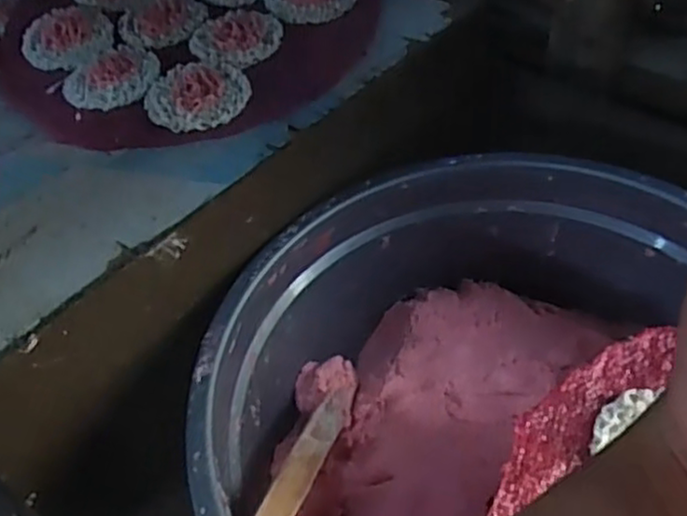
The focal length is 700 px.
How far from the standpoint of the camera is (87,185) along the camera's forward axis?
488mm

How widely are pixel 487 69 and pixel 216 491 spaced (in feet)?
1.45

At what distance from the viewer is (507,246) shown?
61.2 cm

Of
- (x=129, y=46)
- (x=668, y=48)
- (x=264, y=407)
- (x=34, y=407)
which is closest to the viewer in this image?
(x=34, y=407)

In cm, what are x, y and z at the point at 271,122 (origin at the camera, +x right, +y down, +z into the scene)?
(-5.4, -10.1, 52.4)

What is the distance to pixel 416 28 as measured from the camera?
0.57 metres

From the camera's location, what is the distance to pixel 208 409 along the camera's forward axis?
441 mm

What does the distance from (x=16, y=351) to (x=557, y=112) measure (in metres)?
0.52

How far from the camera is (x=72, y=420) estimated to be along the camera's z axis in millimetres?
464

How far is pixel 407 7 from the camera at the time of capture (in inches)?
23.27

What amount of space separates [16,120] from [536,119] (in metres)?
0.46

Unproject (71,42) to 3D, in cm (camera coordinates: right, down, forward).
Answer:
(-23.4, -18.5, 59.6)

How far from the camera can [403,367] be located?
0.58 m

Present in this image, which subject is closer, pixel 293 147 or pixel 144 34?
pixel 293 147

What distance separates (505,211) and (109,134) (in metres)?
0.32

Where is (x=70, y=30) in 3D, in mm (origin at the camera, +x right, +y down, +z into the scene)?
(-238, -198, 604)

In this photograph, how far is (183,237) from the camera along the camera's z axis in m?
0.46

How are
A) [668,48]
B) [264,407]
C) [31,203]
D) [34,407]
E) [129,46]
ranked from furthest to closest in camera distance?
[668,48] > [129,46] > [264,407] > [31,203] > [34,407]

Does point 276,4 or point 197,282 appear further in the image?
point 276,4

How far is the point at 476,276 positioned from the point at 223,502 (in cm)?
32.3

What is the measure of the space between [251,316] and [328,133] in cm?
14.6

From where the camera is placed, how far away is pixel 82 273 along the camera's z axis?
17.34 inches
